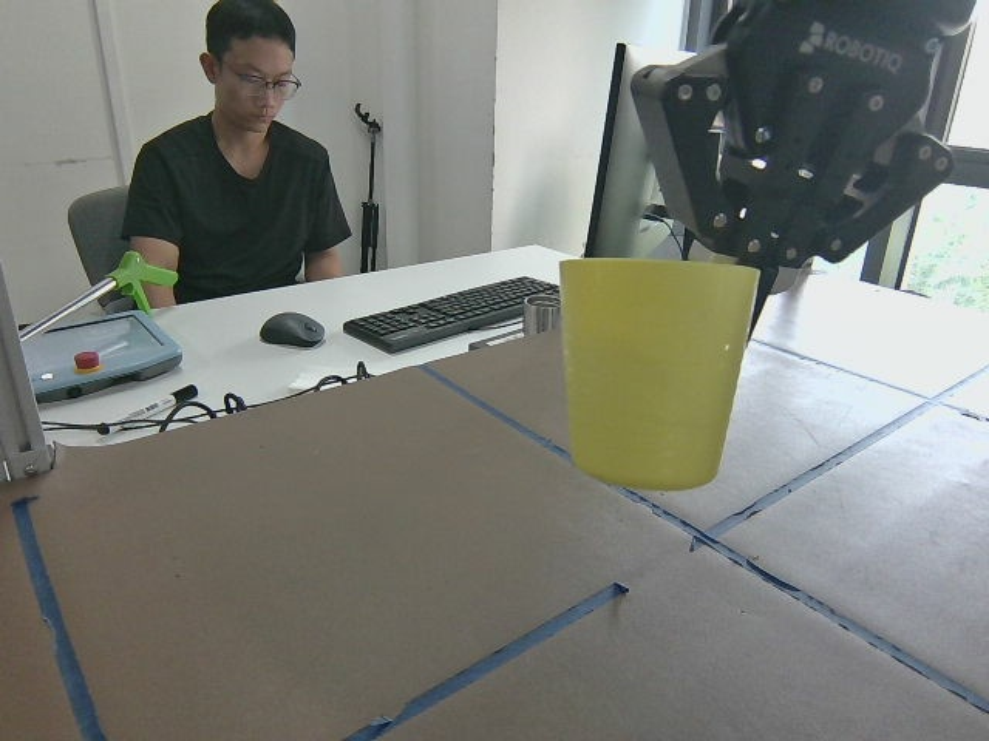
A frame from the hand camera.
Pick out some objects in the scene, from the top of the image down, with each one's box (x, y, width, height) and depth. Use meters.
1. computer monitor: [584, 43, 107, 216]; 1.016 m
2. gray office chair: [68, 185, 66, 128]; 1.587 m
3. green plastic clamp: [108, 250, 70, 63]; 1.171 m
4. black keyboard: [343, 276, 216, 78]; 1.186 m
5. metal cylinder: [522, 295, 39, 42]; 0.976 m
6. black computer mouse: [260, 312, 65, 35]; 1.137 m
7. white marker pen: [100, 384, 98, 50]; 0.947 m

